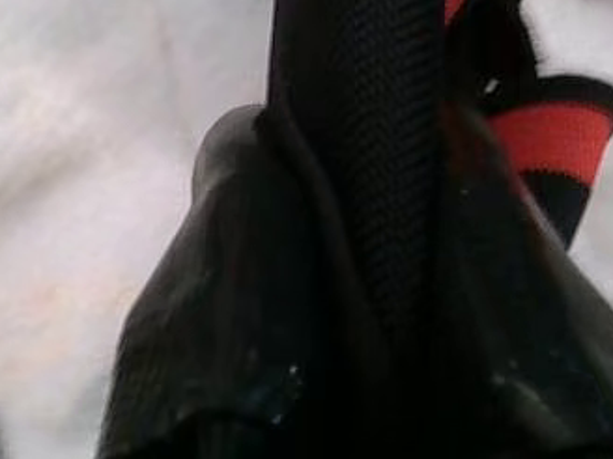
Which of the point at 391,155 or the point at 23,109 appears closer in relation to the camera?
the point at 391,155

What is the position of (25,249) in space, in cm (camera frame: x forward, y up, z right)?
(66.6, -1.8, -25.6)

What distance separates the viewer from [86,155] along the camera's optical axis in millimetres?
681

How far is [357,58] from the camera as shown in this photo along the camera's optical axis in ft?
0.213

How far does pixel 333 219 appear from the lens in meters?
0.063

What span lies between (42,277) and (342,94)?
2.115 feet

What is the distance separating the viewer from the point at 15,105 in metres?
0.693

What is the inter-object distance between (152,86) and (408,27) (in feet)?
2.148

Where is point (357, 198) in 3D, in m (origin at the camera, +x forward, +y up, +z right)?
(0.064, 0.003, 0.004)

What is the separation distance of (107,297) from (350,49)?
0.621m

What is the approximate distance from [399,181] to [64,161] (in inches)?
26.04

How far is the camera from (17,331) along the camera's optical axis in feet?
2.142

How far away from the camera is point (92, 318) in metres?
0.653

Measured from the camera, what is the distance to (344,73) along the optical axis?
6.5 centimetres

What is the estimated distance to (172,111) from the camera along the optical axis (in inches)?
26.98

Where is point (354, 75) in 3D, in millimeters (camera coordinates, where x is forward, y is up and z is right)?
(65, 13, 4)

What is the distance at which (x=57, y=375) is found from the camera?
64.5 centimetres
